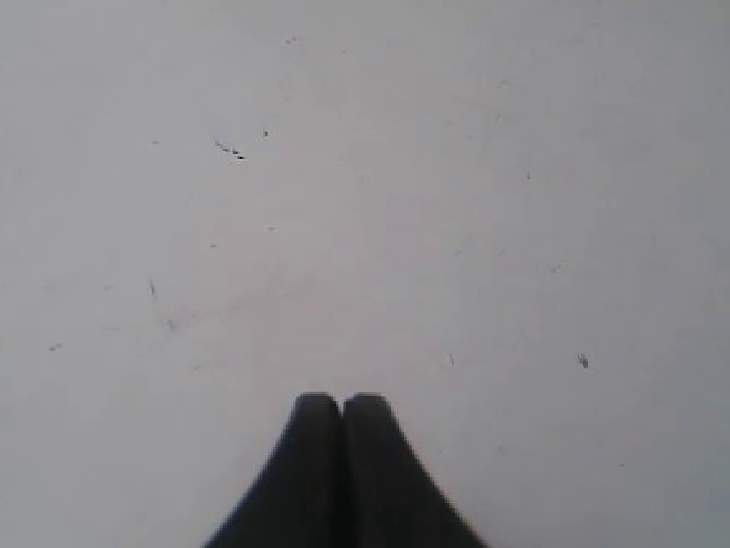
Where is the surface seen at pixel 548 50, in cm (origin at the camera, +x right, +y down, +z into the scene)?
(8.2, -10.0, 36.4)

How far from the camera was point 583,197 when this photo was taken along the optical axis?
0.30m

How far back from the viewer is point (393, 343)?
0.847 ft

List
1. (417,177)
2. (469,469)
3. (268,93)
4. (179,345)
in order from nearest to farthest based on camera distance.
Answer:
(469,469), (179,345), (417,177), (268,93)

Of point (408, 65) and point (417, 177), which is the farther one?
point (408, 65)

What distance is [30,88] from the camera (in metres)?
0.33

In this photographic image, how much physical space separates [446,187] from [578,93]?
8.4 centimetres

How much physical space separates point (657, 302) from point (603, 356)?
3.2 centimetres

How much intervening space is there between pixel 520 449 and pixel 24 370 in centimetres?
14.9

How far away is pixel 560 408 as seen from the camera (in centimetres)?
24.8

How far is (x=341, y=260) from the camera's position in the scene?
279mm

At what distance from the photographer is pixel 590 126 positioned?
1.088 feet

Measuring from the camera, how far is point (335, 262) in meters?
0.28

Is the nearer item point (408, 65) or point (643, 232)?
point (643, 232)

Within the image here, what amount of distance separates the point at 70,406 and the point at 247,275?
6.9 cm

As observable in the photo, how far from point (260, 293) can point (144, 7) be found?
0.18m

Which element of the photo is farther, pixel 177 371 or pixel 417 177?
pixel 417 177

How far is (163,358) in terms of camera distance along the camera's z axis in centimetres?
25.1

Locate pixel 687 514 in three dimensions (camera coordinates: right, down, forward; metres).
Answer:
(0.087, 0.064, 0.229)

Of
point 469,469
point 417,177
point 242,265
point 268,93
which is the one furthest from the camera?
point 268,93

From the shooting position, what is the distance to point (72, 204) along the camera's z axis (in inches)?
11.41

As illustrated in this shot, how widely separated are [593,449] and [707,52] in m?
0.21

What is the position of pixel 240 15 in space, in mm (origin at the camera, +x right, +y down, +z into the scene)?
(-58, -120, 372)
